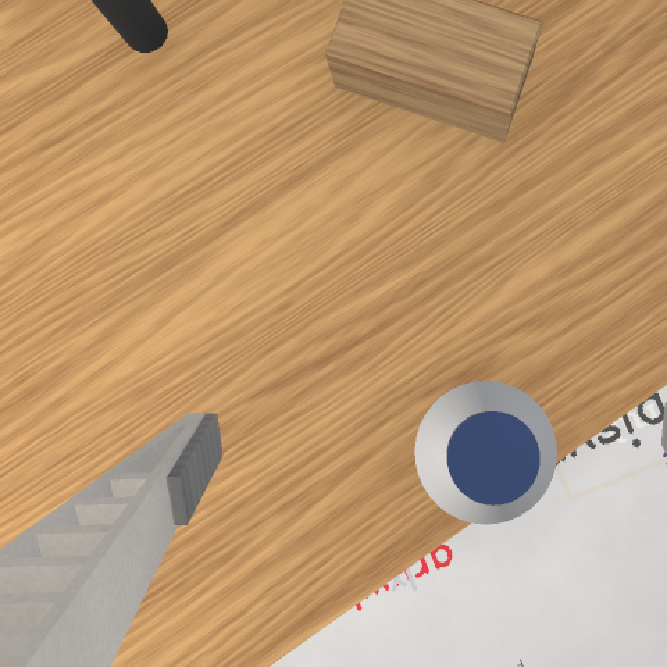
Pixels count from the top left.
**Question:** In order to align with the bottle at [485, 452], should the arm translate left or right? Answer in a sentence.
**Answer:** Aligning the TCP with the bottle at [485, 452] requires a shift to the right.

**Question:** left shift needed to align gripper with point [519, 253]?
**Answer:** No

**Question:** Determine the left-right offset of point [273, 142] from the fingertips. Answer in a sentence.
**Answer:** The TCP must translate sideways to align with point [273, 142], by 8.0 cm to the left.

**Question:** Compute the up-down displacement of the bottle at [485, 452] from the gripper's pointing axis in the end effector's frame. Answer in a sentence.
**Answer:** In the tool frame, the up-or-down offset from the tool line to the bottle at [485, 452] is 5.6 cm down.

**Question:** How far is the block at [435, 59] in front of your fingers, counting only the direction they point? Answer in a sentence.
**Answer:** The remaining forward travel before the fingers are even with the block at [435, 59] is 23.7 cm.

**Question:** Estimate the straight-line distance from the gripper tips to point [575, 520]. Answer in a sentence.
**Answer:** From the end effector fingertips to point [575, 520] it is 23.8 cm.

